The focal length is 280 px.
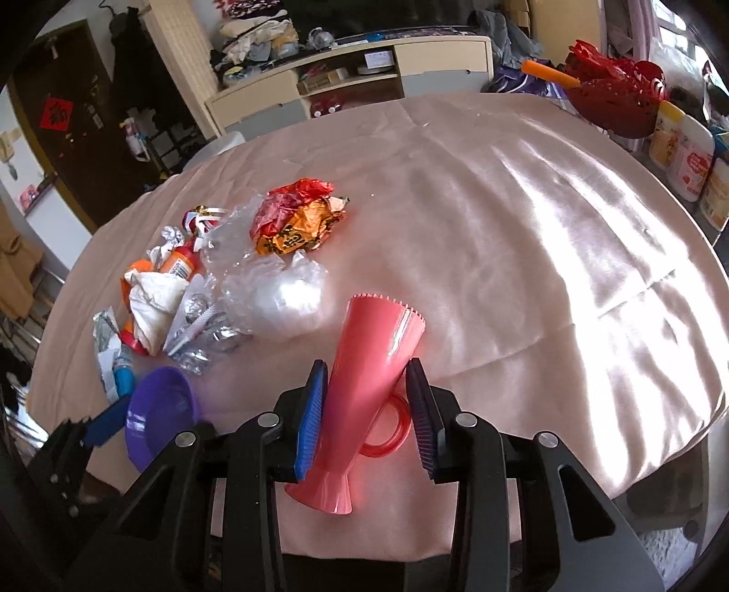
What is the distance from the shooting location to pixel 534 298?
0.133 m

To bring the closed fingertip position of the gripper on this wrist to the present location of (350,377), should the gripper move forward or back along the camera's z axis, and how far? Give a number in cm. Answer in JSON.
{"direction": "back", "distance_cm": 2.4}

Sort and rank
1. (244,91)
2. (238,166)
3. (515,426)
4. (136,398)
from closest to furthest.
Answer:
(515,426), (136,398), (238,166), (244,91)

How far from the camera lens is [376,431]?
0.397ft

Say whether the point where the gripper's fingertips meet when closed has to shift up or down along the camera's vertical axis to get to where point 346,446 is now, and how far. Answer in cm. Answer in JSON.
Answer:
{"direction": "down", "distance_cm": 2.1}

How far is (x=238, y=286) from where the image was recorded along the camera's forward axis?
0.459ft

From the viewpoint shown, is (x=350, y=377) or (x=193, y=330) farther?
(x=193, y=330)

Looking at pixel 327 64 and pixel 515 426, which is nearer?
pixel 515 426

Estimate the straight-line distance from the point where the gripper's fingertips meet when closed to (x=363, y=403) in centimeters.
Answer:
2.6

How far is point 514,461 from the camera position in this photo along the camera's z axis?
6.3 centimetres

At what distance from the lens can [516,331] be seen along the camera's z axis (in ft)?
0.412

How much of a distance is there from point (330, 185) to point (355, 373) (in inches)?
5.11

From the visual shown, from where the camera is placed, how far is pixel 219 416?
0.136 metres

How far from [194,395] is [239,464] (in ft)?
0.382

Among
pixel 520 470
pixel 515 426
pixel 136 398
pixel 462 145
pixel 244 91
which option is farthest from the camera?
pixel 244 91

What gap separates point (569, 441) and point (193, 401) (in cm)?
19.3

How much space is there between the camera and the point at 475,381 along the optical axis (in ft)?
0.387

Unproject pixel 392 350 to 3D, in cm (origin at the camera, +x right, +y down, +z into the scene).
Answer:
(1.1, 2.0, 10.8)

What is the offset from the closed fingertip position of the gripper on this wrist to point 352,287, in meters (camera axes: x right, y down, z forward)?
(-0.008, -0.044, 0.037)

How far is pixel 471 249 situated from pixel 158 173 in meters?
2.406

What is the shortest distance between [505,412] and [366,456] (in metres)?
0.065

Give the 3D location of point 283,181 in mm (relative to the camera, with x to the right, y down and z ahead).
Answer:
(-85, -124, 269)

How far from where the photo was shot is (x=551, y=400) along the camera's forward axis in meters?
0.102

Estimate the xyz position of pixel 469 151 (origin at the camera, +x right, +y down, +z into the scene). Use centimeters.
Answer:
(10.2, -14.3, 23.0)

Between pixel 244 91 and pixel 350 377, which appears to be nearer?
pixel 350 377

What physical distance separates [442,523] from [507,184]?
228 millimetres

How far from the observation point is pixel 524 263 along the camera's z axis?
0.480 ft
